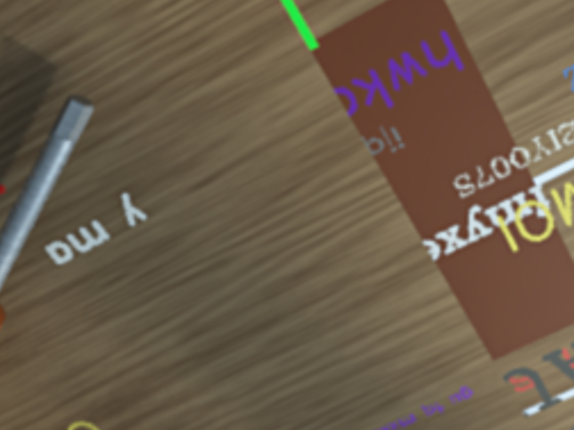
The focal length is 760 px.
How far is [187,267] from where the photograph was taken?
215 mm

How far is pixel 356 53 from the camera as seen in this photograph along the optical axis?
0.609 feet

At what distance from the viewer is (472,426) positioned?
23.4cm

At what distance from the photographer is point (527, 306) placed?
0.214 meters

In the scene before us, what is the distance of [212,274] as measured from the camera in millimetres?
216

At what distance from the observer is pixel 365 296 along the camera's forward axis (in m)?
0.216

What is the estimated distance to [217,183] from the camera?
8.01 inches

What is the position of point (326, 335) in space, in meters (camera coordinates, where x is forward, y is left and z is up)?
(0.222, -0.012, -0.035)

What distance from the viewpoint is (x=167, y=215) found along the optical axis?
0.684 feet

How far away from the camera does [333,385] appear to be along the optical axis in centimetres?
23.0

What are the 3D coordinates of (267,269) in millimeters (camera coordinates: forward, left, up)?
(214, 5, -15)
